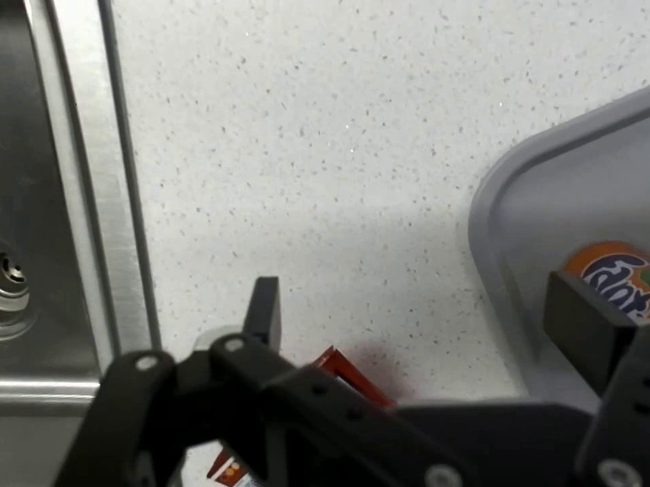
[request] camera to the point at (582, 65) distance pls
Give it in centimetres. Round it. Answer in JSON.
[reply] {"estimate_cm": 29}
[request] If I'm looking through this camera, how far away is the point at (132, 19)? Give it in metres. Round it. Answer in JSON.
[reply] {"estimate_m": 0.29}
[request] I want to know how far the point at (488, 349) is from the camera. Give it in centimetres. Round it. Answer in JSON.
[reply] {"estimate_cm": 34}
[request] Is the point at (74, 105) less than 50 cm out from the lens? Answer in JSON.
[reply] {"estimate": true}
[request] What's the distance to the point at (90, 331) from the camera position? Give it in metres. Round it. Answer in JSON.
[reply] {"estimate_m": 0.35}
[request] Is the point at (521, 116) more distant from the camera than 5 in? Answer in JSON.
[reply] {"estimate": true}
